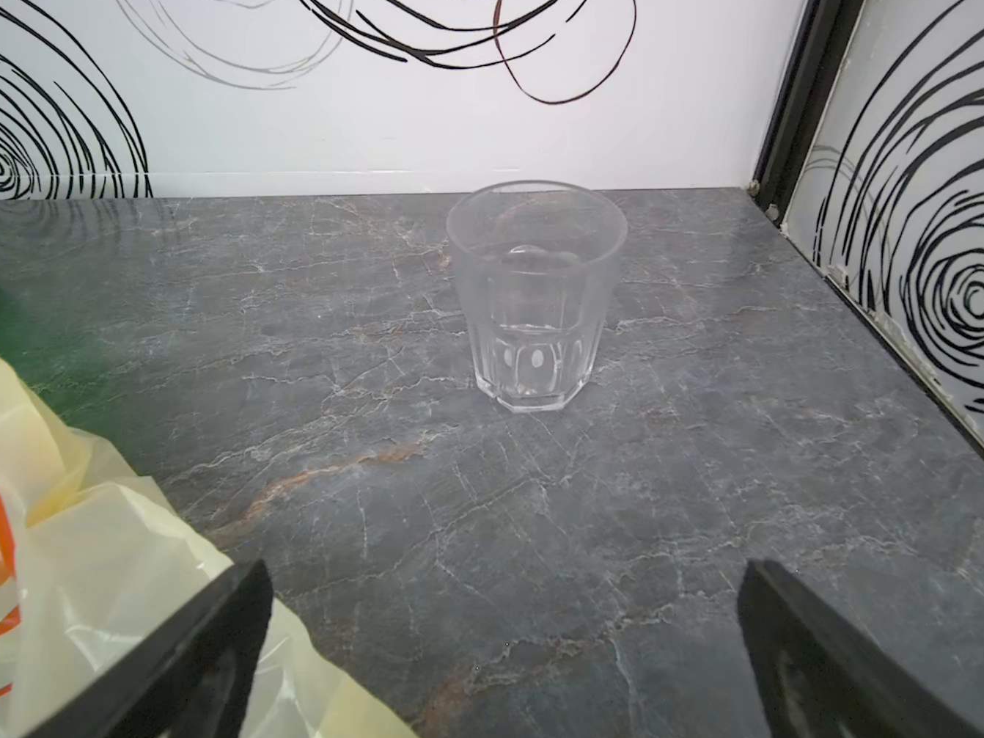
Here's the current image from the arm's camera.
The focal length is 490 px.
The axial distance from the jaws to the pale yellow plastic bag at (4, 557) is 1.9 in.
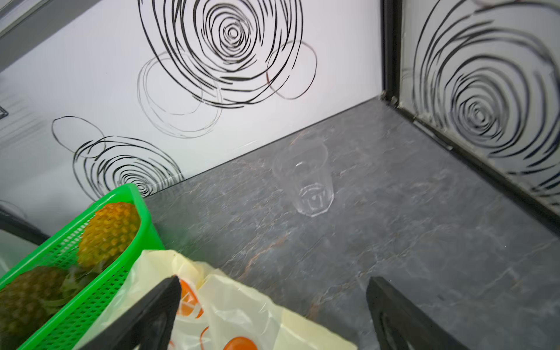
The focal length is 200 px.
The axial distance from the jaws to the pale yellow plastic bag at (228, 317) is 2.7 in.
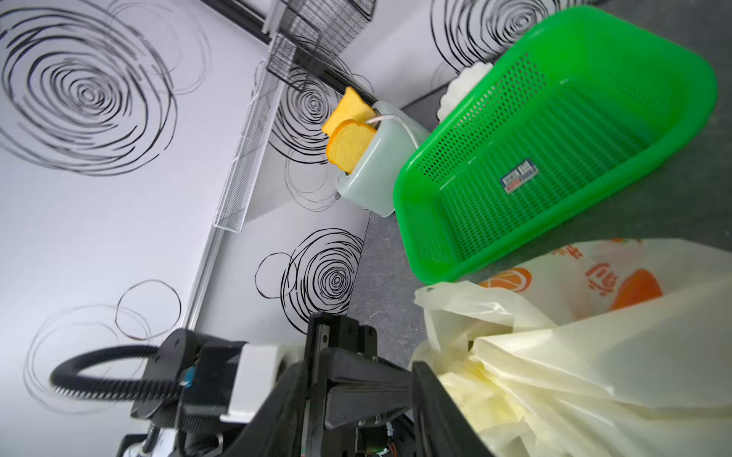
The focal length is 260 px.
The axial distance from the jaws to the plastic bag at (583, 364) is 0.8 in.
